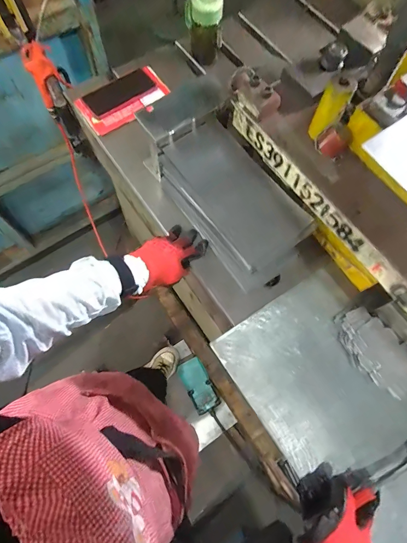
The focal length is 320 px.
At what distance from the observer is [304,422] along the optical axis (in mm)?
505

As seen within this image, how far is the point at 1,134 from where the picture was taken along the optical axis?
1.055 meters

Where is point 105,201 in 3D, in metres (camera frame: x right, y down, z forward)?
(-0.510, -0.365, 1.669)

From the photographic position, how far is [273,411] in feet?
1.701

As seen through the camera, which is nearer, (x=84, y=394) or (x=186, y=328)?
(x=84, y=394)

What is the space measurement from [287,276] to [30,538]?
19.92 inches

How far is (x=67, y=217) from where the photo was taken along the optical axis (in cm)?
158.2

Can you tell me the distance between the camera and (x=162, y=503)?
1.278 feet

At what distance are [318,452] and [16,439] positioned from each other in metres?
0.440

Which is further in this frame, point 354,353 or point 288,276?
point 288,276

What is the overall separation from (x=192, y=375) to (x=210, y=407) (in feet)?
0.441

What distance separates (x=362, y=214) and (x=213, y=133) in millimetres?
280

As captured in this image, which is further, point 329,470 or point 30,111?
point 30,111

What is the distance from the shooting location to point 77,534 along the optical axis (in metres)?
0.189

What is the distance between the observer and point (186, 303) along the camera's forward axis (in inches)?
50.83

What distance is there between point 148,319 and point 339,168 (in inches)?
50.67

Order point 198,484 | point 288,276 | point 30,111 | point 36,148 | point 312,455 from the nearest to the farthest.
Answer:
1. point 312,455
2. point 288,276
3. point 30,111
4. point 36,148
5. point 198,484

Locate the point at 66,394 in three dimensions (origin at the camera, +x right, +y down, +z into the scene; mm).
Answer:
(-198, 178, 456)

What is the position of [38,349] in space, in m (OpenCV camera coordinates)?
(-0.196, 0.093, 0.375)

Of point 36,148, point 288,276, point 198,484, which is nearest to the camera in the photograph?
point 288,276

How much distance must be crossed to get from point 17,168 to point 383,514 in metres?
1.413

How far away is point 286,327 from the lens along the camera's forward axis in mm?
564

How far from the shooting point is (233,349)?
541 millimetres
